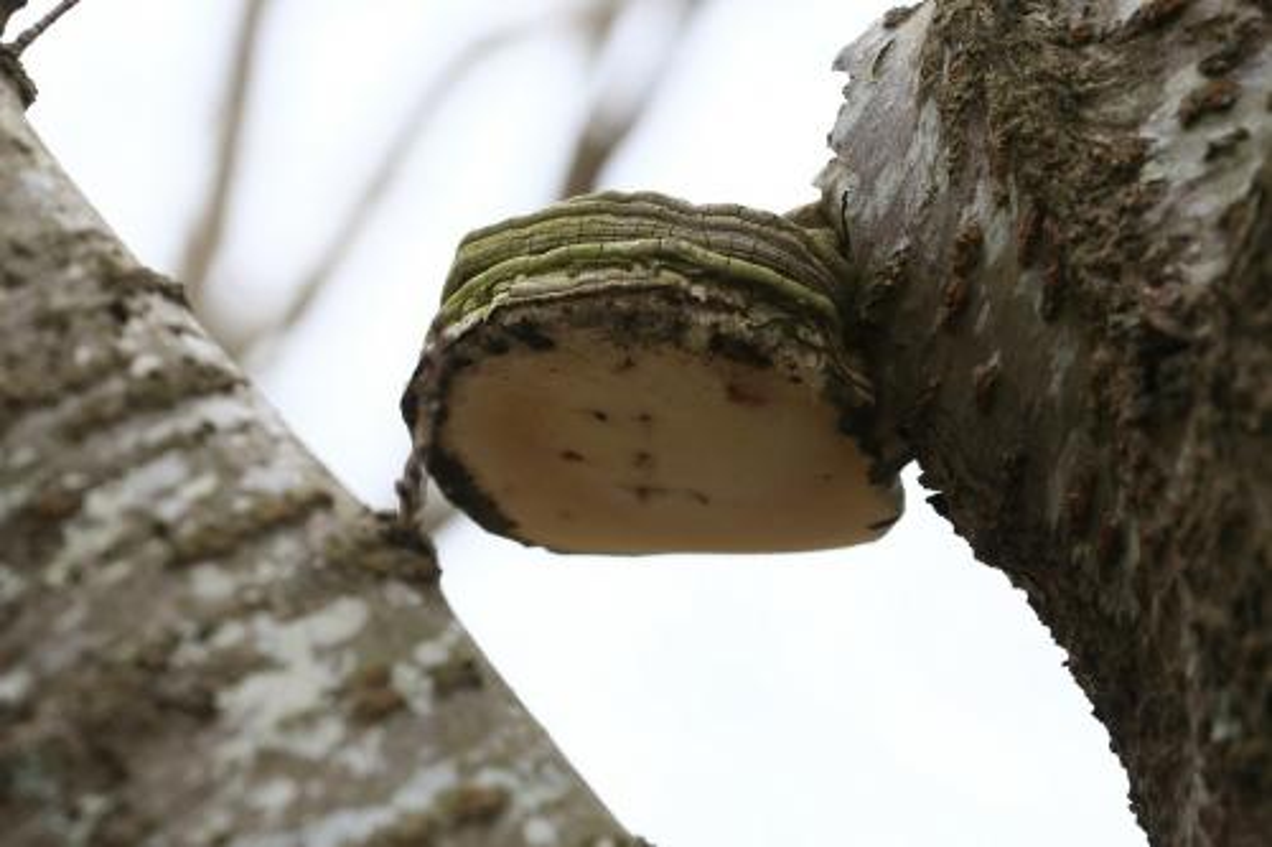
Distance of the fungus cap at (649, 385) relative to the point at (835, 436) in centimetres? Just about 5.1 centimetres.
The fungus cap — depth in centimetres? About 62.5 centimetres.
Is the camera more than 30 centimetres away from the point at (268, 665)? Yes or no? Yes
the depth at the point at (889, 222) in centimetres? Depth: 61.4 centimetres.
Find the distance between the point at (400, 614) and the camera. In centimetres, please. Estimated at 43.7 centimetres.
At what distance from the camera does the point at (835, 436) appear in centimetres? Close to 63.2 centimetres.
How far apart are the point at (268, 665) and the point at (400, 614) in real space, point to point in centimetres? About 2.8 centimetres apart.
